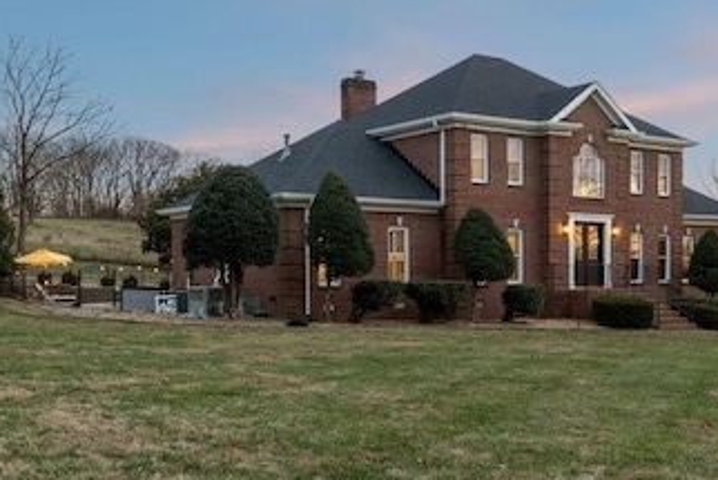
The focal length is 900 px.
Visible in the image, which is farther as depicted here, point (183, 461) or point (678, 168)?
point (678, 168)

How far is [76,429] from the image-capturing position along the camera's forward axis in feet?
23.1

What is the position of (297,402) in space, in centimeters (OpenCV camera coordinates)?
(-59, 160, 877)

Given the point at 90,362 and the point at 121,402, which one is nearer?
the point at 121,402

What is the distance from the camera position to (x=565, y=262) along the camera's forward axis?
2713 centimetres

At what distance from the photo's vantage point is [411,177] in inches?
1056

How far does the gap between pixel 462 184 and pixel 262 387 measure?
55.6 feet

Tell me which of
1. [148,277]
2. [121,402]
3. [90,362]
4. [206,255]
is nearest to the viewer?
[121,402]

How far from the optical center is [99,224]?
62.8m

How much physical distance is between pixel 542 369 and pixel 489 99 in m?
16.0

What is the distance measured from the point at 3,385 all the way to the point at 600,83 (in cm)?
2282

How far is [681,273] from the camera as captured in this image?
30636mm

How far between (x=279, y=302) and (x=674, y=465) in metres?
17.8

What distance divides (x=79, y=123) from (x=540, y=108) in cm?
2080

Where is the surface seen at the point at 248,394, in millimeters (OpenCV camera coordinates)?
(-1124, 1586, 9220)

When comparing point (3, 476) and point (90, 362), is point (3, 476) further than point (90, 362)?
No

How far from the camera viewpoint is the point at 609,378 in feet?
39.1

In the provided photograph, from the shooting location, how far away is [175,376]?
10.2m

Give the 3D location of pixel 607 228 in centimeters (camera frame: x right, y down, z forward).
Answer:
(792, -35, 2809)

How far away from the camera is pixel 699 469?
659 cm

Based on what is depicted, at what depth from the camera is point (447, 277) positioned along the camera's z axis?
25.9 m

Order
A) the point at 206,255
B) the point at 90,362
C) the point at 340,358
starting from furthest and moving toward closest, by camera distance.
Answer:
1. the point at 206,255
2. the point at 340,358
3. the point at 90,362

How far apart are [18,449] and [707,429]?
19.8 ft
